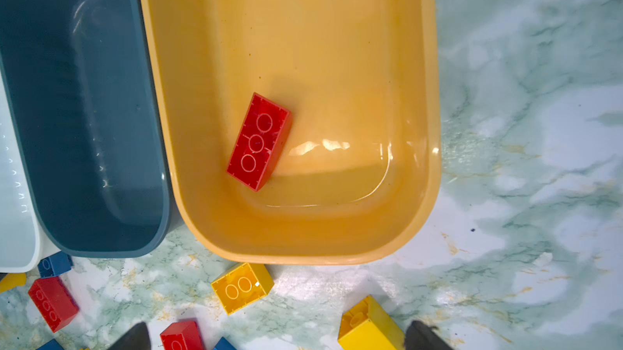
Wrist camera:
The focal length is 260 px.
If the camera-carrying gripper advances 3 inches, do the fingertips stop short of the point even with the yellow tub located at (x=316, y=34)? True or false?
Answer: true
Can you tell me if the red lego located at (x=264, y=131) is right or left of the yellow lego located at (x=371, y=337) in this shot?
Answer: left
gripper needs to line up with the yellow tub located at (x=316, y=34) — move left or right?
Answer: right
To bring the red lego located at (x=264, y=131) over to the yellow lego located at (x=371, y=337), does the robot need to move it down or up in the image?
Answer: down
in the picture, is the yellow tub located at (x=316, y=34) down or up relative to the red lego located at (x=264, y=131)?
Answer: up
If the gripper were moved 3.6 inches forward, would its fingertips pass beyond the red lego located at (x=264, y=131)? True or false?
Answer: false
